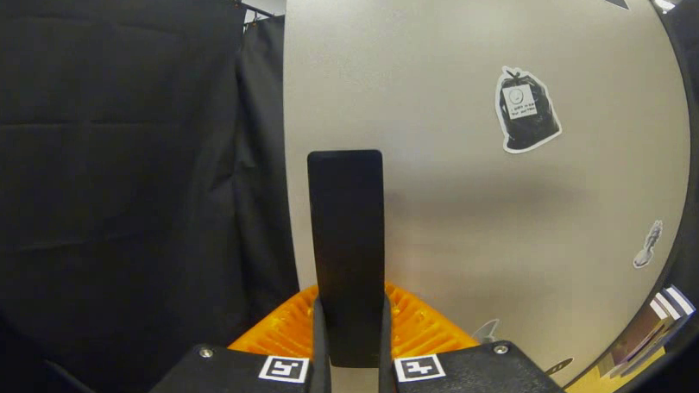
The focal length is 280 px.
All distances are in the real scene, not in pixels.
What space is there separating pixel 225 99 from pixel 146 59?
1.292 ft

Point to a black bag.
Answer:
(527,109)

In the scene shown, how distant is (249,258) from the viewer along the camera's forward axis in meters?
1.016

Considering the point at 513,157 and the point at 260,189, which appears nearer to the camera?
the point at 513,157

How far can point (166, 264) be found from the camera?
31.10 inches

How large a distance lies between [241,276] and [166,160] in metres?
0.555

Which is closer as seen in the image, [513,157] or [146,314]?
[513,157]

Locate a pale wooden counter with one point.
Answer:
(588, 387)

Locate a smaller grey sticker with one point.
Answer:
[648, 245]

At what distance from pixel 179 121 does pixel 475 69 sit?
0.980m

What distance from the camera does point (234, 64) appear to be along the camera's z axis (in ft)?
3.368

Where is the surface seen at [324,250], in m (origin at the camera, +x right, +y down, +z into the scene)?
(-0.012, 0.029, 0.130)

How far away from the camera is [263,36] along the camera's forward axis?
3.465 ft

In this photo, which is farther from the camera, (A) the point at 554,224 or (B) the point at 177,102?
(B) the point at 177,102

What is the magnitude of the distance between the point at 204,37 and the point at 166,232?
88.3cm

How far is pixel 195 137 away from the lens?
0.887 metres

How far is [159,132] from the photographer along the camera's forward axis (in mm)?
761

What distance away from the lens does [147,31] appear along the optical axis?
0.626 metres

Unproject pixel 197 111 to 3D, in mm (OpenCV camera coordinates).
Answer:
(-565, -340, 887)

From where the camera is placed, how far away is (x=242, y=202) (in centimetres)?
99.4
